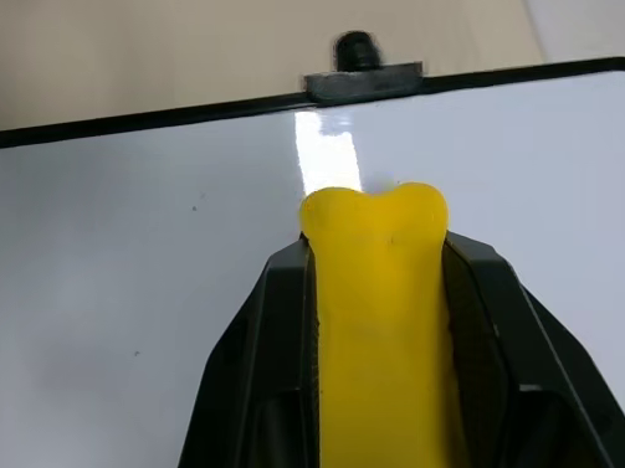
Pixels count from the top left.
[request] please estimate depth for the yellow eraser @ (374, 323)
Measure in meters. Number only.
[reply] 0.090
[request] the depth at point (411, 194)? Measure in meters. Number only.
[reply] 0.101
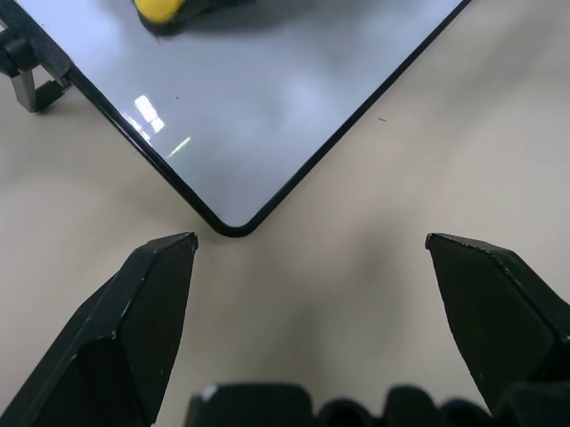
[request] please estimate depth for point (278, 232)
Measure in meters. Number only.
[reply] 0.145
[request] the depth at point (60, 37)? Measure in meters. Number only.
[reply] 0.130
